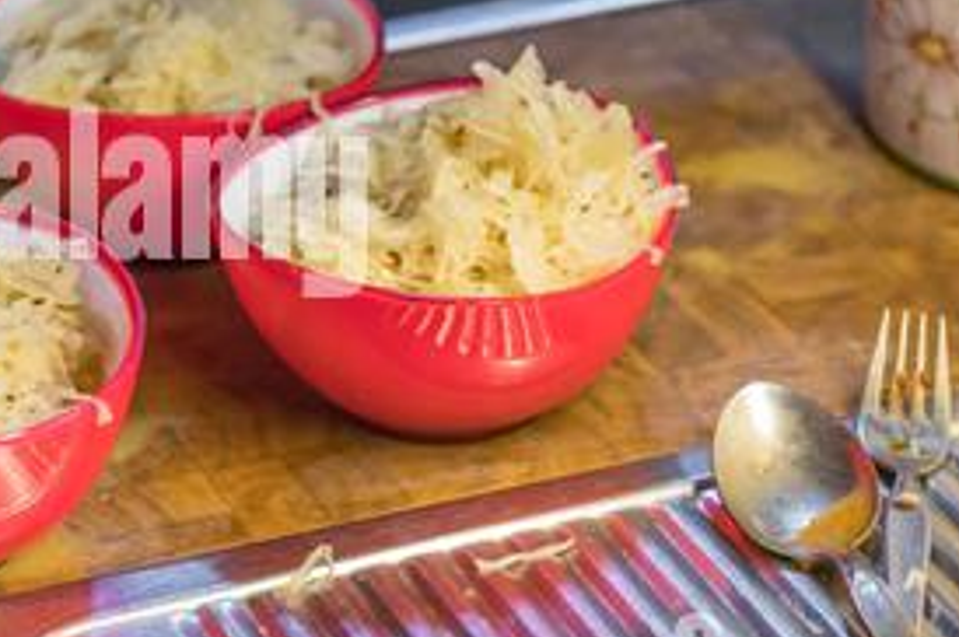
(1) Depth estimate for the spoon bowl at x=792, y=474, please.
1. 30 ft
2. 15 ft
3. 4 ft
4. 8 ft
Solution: 3
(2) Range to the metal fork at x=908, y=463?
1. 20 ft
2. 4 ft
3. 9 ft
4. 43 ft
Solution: 2
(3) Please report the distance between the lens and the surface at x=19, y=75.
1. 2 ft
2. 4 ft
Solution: 2
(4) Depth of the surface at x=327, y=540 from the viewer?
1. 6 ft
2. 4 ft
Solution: 2
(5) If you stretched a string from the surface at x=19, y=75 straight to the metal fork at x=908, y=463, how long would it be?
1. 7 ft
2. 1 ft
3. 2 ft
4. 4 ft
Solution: 2
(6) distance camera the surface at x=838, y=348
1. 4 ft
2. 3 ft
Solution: 1
